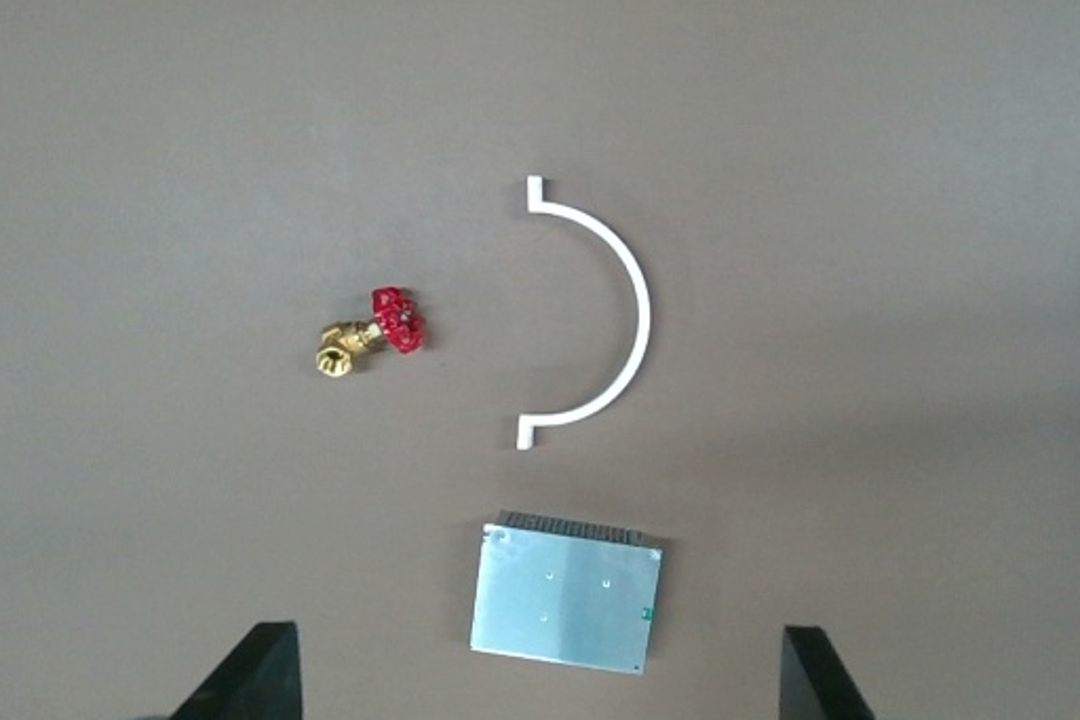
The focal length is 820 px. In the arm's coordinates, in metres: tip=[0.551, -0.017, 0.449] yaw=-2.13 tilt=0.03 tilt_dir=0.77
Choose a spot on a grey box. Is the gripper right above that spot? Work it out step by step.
Grey box: at (568, 590)
Going straight down, the gripper lands at: (598, 399)
Gap right in the image ≈ -0.024 m
Gap up in the image ≈ -0.139 m
Image right, in the arm's axes = (cos(yaw), sin(yaw)) = (cos(-2.13), sin(-2.13)) = (-0.531, -0.848)
Image up, in the arm's axes = (-sin(yaw), cos(yaw)) = (0.848, -0.531)
Move = gap right · image right + gap up · image up = -0.024 · (-0.531, -0.848) + (-0.139) · (0.848, -0.531) = (-0.105, 0.094) m
New position = tip + move = (0.551, -0.017) + (-0.105, 0.094) = (0.446, 0.077) m
Distance to move = √((-0.105)² + 0.094²) = 0.141 m
Lined up (within 0.02 m)? 0.141 ≥ 0.02, so no
